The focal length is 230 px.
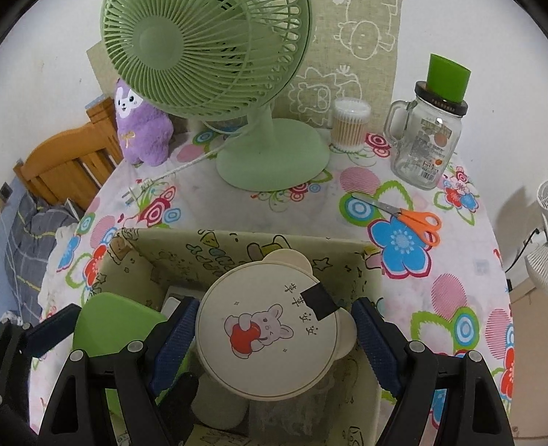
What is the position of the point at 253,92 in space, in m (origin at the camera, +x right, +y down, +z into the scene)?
(-0.018, -0.112, 0.171)

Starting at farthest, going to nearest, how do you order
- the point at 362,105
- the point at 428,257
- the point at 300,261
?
the point at 362,105, the point at 428,257, the point at 300,261

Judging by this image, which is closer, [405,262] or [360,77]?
[405,262]

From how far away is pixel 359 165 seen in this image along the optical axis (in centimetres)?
31.2

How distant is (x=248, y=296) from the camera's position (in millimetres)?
111

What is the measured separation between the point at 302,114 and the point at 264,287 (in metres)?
0.36

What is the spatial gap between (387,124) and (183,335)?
0.34 meters

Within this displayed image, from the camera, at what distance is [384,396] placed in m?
0.14

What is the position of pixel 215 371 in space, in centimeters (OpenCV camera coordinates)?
(-2.9, 7.1, 8.9)

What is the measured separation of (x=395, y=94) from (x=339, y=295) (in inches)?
13.77

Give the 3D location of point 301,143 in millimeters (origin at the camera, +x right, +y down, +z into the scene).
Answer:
(40, -117, 318)

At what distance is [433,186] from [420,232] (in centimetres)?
8.7

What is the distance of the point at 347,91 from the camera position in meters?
0.32

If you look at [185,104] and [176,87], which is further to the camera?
[185,104]

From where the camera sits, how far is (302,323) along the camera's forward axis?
102 millimetres

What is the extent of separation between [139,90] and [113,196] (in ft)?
0.81

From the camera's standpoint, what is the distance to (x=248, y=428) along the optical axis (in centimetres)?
11.9

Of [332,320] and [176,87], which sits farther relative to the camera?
[176,87]

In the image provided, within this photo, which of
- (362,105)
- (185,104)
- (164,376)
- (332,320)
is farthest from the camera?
(362,105)

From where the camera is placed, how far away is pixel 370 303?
0.321ft

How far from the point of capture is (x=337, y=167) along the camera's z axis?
31.1 cm

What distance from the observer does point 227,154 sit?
0.33 metres

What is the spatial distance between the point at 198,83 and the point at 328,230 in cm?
20.0
